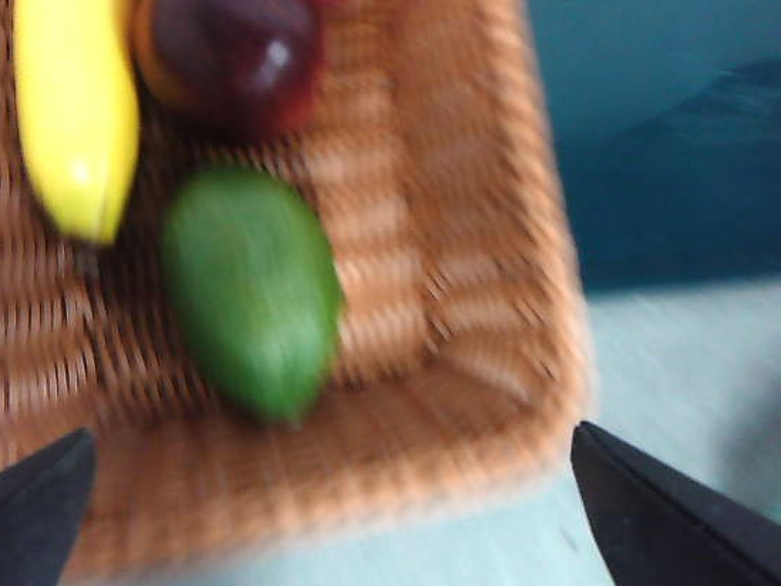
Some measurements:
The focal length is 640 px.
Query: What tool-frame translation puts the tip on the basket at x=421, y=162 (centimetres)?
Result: right 3 / up 3 / forward 15
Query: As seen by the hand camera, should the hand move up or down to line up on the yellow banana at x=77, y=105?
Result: up
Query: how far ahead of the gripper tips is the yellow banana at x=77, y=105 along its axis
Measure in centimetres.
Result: 11
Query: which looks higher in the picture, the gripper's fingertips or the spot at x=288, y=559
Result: the gripper's fingertips
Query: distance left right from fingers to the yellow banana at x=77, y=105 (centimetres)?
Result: left 8
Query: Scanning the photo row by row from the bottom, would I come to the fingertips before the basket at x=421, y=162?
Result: yes
